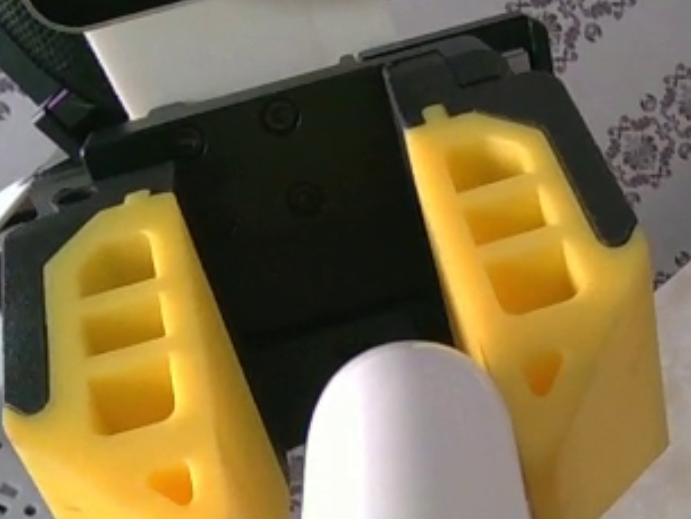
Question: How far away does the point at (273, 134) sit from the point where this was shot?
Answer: 0.157 meters

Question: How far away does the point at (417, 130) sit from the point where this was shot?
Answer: 0.133 meters

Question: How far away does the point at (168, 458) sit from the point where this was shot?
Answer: 0.103 meters

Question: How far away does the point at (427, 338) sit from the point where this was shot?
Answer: 0.172 meters

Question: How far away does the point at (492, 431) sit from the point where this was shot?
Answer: 0.082 meters

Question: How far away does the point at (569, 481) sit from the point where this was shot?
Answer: 0.099 meters

